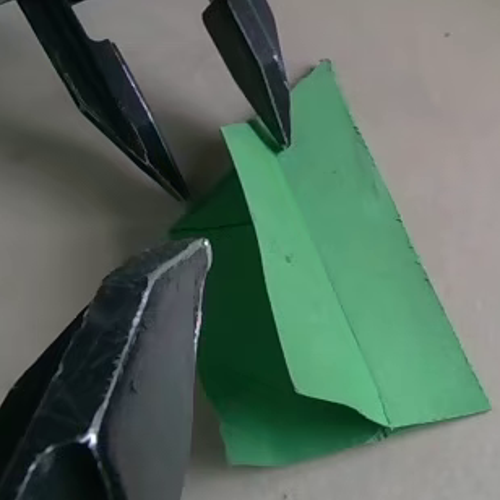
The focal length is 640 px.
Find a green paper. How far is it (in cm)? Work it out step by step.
Position in the image: (330, 351)
Endpoints: (232, 160), (364, 442)
Size in pixels = sqrt((364 - 232)^2 + (442 - 160)^2) = 311 px
Physical size ≈ 8.3 cm
Depth = focal length * physical size / size in pixels = 640 * 8.3 / 311 = 17.1 cm
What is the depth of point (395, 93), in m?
0.240
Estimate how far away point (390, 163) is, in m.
0.219
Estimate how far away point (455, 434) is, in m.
0.158
